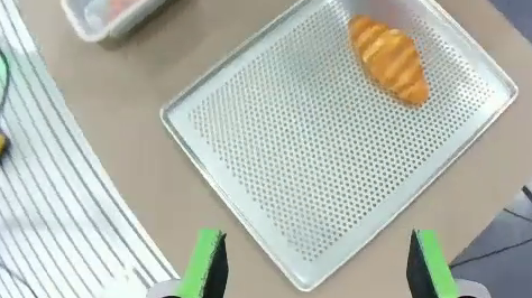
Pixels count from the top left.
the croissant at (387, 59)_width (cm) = 7.7
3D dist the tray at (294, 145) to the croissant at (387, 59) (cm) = 16.2
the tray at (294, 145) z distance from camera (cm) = 52.5
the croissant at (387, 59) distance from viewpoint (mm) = 507
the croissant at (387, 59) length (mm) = 146
